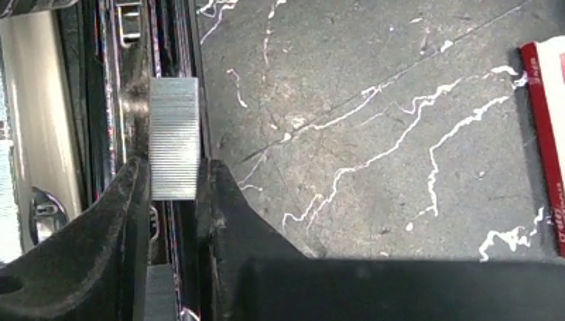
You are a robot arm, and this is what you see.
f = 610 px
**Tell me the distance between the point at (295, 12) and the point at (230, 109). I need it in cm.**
roughly 3.8 centimeters

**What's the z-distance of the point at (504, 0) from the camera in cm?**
roughly 20.3 centimeters

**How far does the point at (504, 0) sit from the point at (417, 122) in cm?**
roughly 4.9 centimeters

